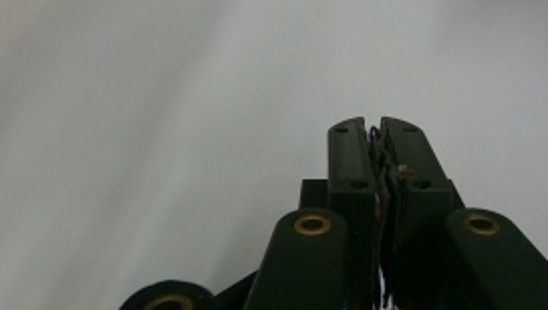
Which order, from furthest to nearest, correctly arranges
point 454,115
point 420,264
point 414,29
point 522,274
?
point 414,29 > point 454,115 > point 420,264 > point 522,274

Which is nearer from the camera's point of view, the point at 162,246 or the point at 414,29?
the point at 162,246

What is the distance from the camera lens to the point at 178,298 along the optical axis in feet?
0.210

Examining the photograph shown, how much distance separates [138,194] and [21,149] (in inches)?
2.16

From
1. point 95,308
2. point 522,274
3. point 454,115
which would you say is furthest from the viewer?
point 454,115

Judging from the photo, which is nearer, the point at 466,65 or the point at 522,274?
the point at 522,274

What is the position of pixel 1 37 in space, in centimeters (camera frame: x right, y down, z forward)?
(-12.8, -5.6, 22.2)

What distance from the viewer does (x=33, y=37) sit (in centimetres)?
22.2

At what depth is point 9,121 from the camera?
0.203m

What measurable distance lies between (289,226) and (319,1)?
17.6 cm

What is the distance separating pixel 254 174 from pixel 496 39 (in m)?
0.140

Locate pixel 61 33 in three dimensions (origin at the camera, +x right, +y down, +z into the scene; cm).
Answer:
(-10.1, -5.9, 22.2)

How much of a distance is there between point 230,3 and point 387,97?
94 millimetres

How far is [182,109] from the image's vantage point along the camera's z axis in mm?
201

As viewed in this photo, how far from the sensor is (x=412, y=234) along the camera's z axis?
0.254ft

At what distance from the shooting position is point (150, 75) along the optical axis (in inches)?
8.26

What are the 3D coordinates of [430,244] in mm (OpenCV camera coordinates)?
(29, 16, 78)

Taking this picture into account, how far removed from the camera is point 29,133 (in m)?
0.200

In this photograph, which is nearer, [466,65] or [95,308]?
[95,308]

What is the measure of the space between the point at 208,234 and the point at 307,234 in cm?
11.3

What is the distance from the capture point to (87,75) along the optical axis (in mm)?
211

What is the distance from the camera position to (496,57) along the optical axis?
0.671 feet

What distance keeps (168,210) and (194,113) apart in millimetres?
45
